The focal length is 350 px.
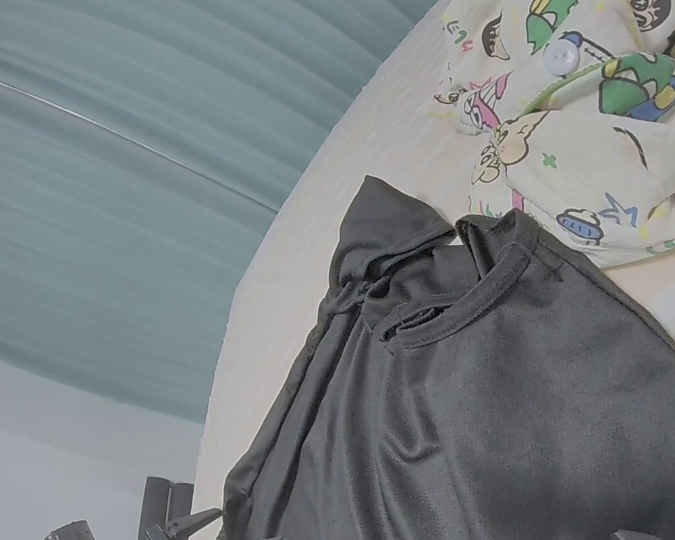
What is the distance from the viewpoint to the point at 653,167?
10.3cm

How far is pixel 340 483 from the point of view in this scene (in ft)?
0.766

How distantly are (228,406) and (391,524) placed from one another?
2.161 ft

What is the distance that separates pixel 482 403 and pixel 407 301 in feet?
0.360

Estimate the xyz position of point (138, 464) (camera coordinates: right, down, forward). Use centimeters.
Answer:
(-132.8, 109.7, 192.9)

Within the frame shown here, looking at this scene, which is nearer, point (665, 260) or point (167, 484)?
point (665, 260)

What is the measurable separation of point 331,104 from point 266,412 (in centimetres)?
136.4

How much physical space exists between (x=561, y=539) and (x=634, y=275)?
118 millimetres

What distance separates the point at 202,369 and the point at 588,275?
2.319 metres

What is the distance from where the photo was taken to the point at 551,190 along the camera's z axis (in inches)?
5.15

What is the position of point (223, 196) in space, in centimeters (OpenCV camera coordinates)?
(-51.9, -34.0, 166.5)

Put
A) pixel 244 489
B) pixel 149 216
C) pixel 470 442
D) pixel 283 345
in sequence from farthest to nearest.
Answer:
pixel 149 216 > pixel 283 345 > pixel 244 489 > pixel 470 442

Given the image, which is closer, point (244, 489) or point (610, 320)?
point (610, 320)

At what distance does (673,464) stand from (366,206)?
0.279 m

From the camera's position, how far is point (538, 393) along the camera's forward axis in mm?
128

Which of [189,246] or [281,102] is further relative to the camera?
[189,246]

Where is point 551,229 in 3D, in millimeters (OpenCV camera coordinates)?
(96, -24, 145)

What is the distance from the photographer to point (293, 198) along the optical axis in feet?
3.966

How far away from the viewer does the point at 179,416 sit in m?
2.322

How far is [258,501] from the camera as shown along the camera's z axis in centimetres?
36.6

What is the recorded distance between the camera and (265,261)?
1087mm

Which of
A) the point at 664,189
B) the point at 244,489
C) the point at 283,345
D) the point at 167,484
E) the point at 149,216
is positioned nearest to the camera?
the point at 664,189

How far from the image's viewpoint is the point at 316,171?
1049 mm
